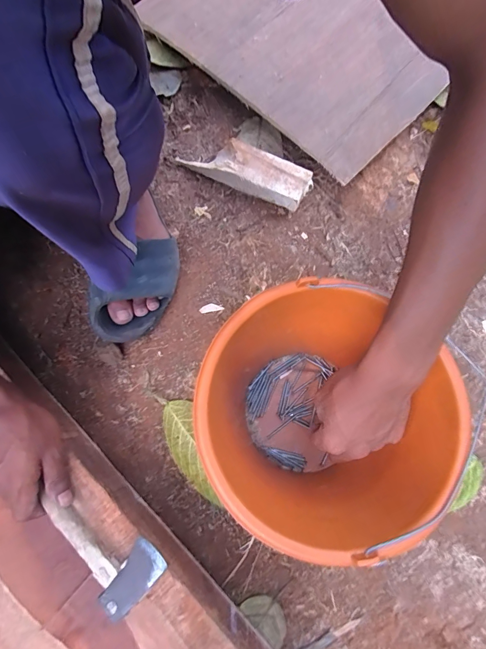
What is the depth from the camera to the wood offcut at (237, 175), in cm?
55.8
